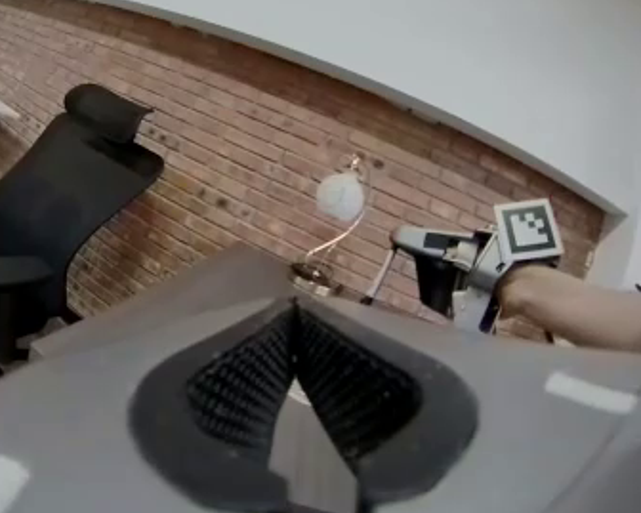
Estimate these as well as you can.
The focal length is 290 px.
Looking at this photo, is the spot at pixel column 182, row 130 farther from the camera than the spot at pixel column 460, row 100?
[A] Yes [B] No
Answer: [A] Yes
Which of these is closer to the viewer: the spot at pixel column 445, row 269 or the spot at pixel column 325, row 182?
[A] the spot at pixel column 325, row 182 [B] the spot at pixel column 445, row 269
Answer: [B] the spot at pixel column 445, row 269
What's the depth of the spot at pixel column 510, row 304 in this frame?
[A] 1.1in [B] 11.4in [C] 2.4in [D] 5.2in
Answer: [B] 11.4in
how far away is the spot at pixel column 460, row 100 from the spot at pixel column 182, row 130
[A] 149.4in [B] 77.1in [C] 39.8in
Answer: [C] 39.8in
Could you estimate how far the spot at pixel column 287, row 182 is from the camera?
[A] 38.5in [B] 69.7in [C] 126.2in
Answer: [A] 38.5in
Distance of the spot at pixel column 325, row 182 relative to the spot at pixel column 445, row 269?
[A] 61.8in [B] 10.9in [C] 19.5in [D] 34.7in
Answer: [C] 19.5in
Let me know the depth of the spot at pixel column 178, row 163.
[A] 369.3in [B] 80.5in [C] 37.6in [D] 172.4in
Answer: [C] 37.6in
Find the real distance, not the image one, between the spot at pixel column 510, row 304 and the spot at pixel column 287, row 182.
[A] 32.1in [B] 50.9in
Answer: [A] 32.1in
